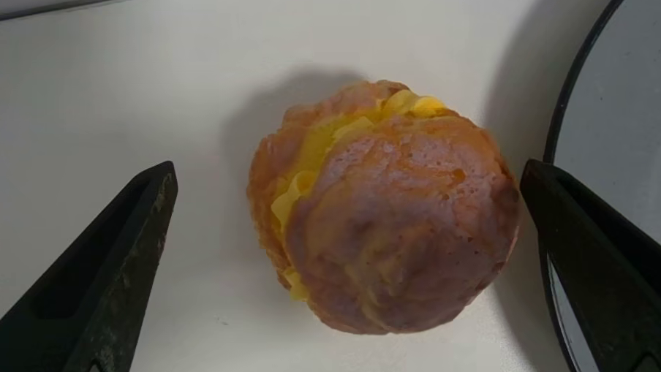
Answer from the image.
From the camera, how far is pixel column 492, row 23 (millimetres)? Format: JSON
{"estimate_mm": 174}
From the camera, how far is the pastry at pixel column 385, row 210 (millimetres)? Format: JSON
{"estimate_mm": 115}
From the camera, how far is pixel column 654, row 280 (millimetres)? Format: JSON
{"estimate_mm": 85}
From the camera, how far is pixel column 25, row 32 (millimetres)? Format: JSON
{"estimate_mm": 170}
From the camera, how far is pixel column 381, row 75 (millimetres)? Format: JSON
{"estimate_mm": 173}
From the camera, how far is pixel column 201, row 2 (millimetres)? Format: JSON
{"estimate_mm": 172}
